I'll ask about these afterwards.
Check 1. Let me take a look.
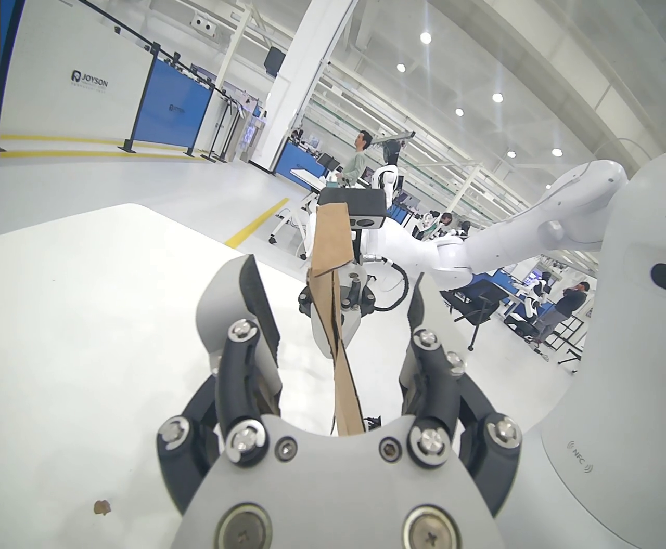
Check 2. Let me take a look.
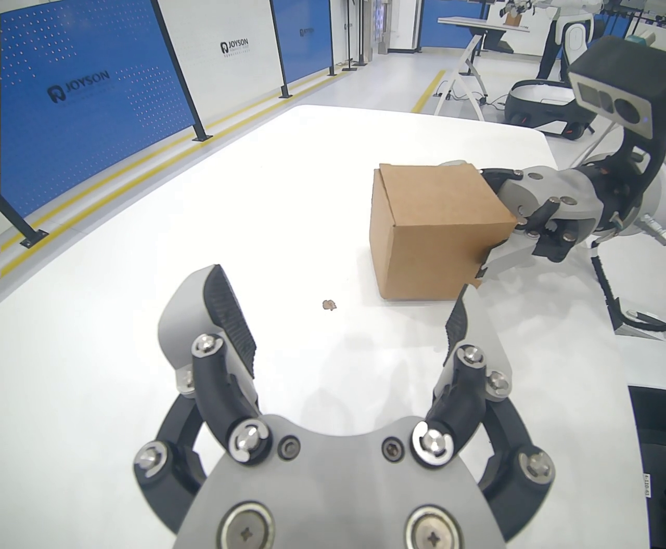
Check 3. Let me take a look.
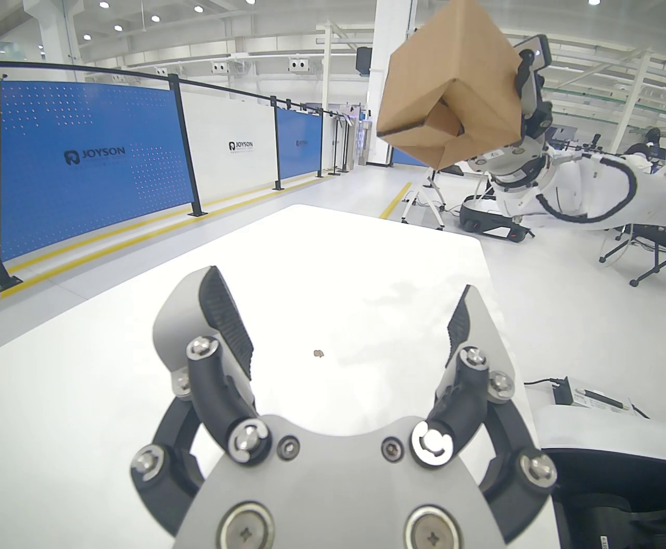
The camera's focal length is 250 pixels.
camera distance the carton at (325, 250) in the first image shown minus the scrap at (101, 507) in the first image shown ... -5.7 cm
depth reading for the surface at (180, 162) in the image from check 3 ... 216.9 cm
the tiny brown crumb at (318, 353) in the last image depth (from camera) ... 30.4 cm
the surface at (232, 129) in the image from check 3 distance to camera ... 261.8 cm
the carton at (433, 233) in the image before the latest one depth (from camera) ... 16.3 cm
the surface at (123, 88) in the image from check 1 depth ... 231.0 cm
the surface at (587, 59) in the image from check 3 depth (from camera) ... 385.3 cm
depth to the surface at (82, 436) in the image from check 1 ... 21.4 cm
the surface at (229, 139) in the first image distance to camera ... 474.8 cm
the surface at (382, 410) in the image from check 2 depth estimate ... 16.9 cm
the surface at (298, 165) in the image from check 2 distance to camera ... 42.3 cm
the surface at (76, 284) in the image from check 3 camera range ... 140.2 cm
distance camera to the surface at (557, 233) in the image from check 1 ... 38.8 cm
